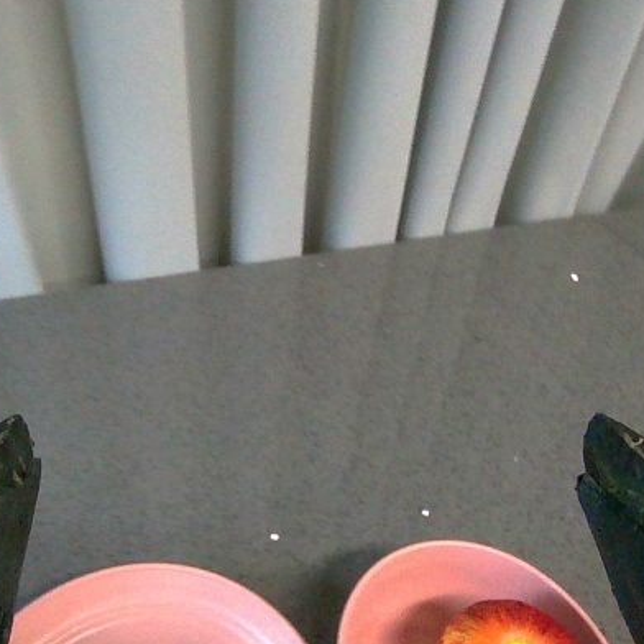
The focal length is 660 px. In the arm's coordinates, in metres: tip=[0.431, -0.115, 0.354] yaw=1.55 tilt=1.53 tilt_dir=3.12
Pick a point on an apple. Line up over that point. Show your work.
Apple: pixel (516, 643)
Going straight down, the gripper lands: below the image
Offset right in the image ≈ 0.137 m
Offset up in the image ≈ 0.097 m
Image right, in the arm's axes = (cos(yaw), sin(yaw)) = (cos(1.55), sin(1.55)) = (0.021, 1.000)
Image up, in the arm's axes = (-sin(yaw), cos(yaw)) = (-1.000, 0.021)
Move = offset right × image right + offset up × image up = 0.137 × (0.021, 1.000) + 0.097 × (-1.000, 0.021) = (-0.094, 0.139) m
Target = tip + move = (0.431, -0.115) + (-0.094, 0.139) = (0.337, 0.024) m
Distance to move = √((-0.094)² + 0.139²) = 0.168 m
Lined up before moving (within 0.02 m)? 0.168 ≥ 0.02, so no
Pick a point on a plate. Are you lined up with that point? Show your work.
Plate: pixel (151, 623)
Going straight down, the gripper lands: below the image
Offset right in the image ≈ -0.044 m
Offset up in the image ≈ 0.128 m
Image right, in the arm's axes = (cos(yaw), sin(yaw)) = (cos(1.55), sin(1.55)) = (0.021, 1.000)
Image up, in the arm's axes = (-sin(yaw), cos(yaw)) = (-1.000, 0.021)
Move = offset right × image right + offset up × image up = -0.044 × (0.021, 1.000) + 0.128 × (-1.000, 0.021) = (-0.129, -0.041) m
Target = tip + move = (0.431, -0.115) + (-0.129, -0.041) = (0.302, -0.156) m
Distance to move = √((-0.129)² + (-0.041)²) = 0.135 m
Lined up (within 0.02 m)? 0.135 ≥ 0.02, so no
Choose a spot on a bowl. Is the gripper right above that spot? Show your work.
Bowl: pixel (413, 607)
Going straight down, the gripper lands: below the image
Offset right in the image ≈ 0.098 m
Offset up in the image ≈ 0.130 m
Image right, in the arm's axes = (cos(yaw), sin(yaw)) = (cos(1.55), sin(1.55)) = (0.021, 1.000)
Image up, in the arm's axes = (-sin(yaw), cos(yaw)) = (-1.000, 0.021)
Move = offset right × image right + offset up × image up = 0.098 × (0.021, 1.000) + 0.130 × (-1.000, 0.021) = (-0.128, 0.101) m
Target = tip + move = (0.431, -0.115) + (-0.128, 0.101) = (0.303, -0.014) m
Distance to move = √((-0.128)² + 0.101²) = 0.163 m
Lined up (within 0.02 m)? 0.163 ≥ 0.02, so no
